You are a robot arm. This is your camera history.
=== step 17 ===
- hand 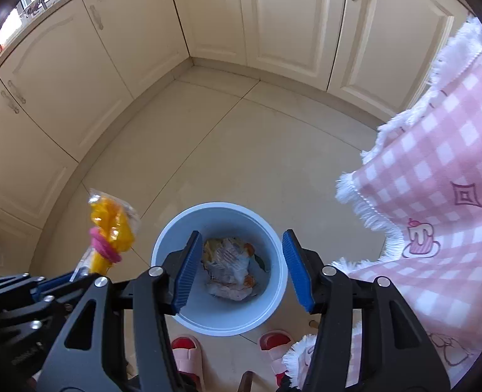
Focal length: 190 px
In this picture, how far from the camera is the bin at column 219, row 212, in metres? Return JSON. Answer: {"estimate_m": 0.366}
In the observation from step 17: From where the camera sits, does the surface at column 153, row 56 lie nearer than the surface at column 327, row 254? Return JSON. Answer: {"estimate": false}
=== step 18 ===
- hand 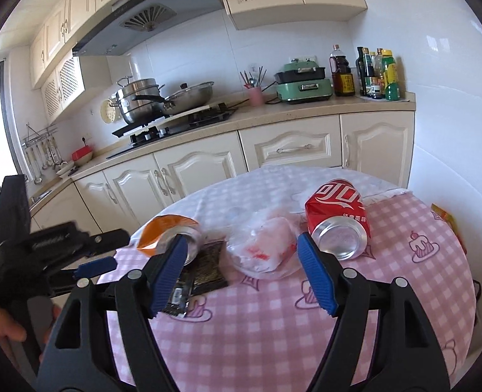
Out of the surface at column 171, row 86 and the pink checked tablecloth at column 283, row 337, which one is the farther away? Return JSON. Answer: {"estimate": "surface at column 171, row 86"}
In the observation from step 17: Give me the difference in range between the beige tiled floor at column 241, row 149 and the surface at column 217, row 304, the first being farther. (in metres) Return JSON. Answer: {"estimate_m": 0.255}
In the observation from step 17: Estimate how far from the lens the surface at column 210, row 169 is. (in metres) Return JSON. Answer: {"estimate_m": 0.685}
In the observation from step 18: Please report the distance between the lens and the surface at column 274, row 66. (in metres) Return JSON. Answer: {"estimate_m": 1.005}
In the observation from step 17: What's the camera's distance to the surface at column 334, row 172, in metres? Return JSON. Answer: {"estimate_m": 0.635}
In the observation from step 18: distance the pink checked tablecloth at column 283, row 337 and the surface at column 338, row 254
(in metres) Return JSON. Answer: {"estimate_m": 0.107}
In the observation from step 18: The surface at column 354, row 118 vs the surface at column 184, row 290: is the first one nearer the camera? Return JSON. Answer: {"estimate": false}
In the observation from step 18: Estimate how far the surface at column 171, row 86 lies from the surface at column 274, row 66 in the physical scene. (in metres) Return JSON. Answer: {"estimate_m": 0.721}
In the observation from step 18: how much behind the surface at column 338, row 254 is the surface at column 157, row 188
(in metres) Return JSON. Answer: {"estimate_m": 0.723}
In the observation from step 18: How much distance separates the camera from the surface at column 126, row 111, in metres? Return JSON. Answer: {"estimate_m": 0.929}
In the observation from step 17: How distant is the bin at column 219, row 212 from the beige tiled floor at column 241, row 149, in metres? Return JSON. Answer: {"estimate_m": 0.399}
